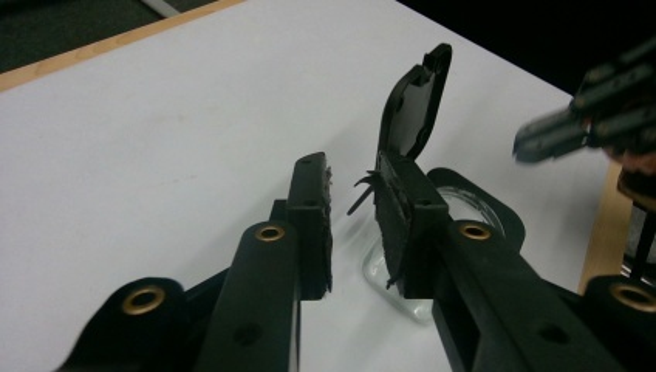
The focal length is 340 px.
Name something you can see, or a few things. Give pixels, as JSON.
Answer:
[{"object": "lid", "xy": [415, 109]}]

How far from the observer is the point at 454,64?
0.490 m

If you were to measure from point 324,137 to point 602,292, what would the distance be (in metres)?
0.298

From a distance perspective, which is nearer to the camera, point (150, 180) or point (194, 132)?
point (150, 180)

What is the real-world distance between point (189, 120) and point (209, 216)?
0.108 meters

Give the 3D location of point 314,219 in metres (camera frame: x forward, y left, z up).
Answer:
(0.082, 0.003, -0.008)

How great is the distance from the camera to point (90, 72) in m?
0.326

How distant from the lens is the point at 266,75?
38.3cm

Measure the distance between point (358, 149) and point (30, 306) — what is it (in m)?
0.281

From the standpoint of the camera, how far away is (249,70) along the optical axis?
38.1cm

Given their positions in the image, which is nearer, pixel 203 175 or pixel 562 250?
pixel 203 175

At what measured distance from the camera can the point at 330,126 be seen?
0.356m

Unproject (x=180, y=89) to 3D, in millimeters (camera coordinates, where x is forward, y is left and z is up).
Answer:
(339, 149, 98)

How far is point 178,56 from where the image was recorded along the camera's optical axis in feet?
1.206

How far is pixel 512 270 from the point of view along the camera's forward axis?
0.207 feet

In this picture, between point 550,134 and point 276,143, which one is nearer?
point 550,134

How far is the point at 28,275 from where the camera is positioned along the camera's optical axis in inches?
8.47

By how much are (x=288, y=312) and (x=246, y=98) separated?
32.8cm
